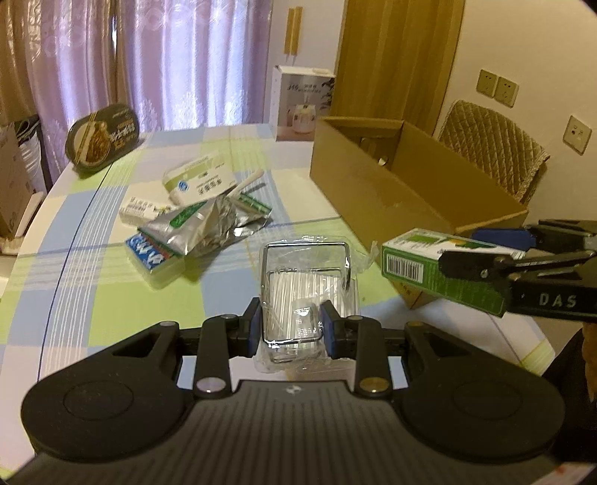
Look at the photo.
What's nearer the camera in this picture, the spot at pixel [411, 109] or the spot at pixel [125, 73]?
the spot at pixel [411, 109]
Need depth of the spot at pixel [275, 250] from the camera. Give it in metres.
0.18 metres
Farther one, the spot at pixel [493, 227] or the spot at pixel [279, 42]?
the spot at pixel [279, 42]
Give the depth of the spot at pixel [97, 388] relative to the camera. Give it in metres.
0.05 metres
